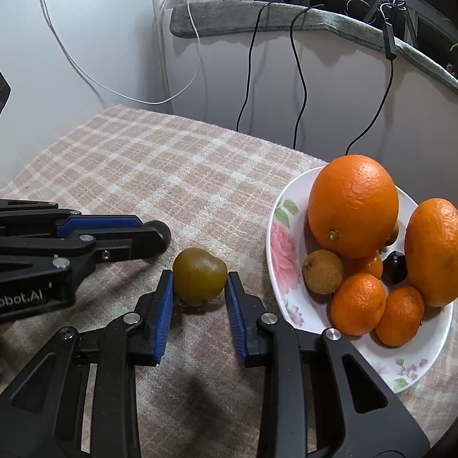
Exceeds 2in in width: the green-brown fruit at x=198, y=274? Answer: No
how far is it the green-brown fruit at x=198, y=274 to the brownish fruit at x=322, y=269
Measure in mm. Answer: 67mm
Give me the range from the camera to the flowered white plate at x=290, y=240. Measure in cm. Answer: 12.6cm
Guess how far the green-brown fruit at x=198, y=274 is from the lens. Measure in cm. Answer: 10.9cm
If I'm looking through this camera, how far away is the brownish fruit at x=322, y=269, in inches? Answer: 4.0in
